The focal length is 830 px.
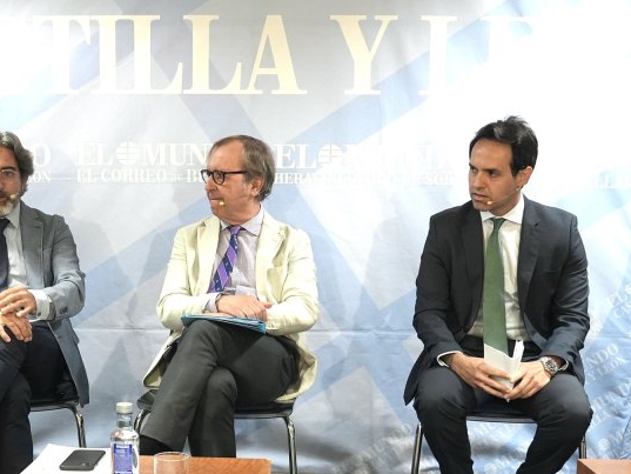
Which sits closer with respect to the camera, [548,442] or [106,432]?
[548,442]

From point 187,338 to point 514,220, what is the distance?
4.04 ft

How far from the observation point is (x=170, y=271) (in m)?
3.07

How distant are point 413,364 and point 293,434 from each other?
906 millimetres

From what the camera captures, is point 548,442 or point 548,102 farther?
point 548,102

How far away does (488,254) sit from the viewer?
3022mm

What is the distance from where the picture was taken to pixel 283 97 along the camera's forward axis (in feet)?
11.5

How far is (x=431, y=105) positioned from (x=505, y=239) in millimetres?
767

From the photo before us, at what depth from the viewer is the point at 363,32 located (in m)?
3.51

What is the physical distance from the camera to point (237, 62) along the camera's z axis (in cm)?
348

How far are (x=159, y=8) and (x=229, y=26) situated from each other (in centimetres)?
30

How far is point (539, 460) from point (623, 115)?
153 cm

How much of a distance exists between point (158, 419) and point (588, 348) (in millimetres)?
1932

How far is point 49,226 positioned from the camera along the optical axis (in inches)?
121

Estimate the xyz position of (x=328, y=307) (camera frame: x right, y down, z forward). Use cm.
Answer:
(5, 30, 358)

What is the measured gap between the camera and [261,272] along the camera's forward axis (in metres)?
3.04

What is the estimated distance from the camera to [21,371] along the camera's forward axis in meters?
2.81

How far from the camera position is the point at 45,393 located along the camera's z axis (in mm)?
2888

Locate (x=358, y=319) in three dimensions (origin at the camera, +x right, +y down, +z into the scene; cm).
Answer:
(18, 35, 358)

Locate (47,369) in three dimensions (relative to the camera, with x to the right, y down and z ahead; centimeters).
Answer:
(-95, 47, 286)

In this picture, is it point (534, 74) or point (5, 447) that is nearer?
point (5, 447)
